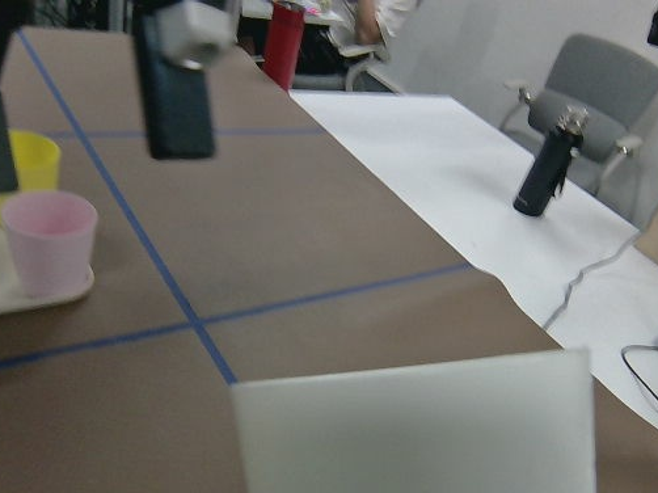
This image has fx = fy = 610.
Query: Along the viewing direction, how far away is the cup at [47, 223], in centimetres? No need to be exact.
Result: 58 cm
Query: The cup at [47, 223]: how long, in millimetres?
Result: 96 mm
